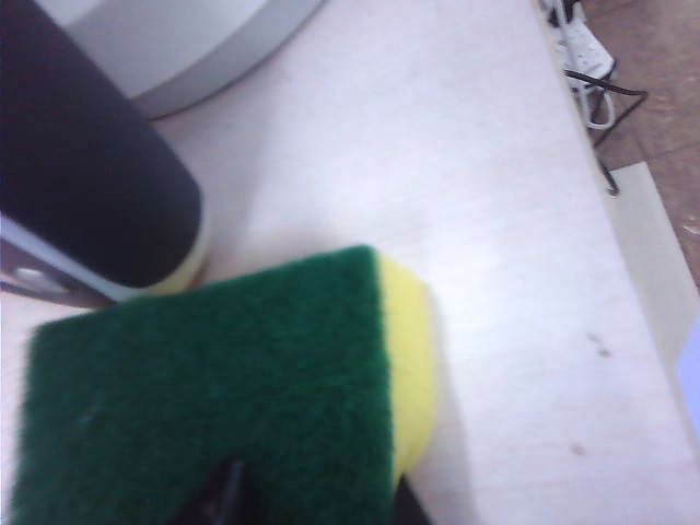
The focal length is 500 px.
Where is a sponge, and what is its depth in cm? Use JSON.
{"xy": [290, 369], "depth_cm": 9.6}
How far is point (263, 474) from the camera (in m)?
0.091
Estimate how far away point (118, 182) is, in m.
0.107
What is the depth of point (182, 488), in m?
0.097
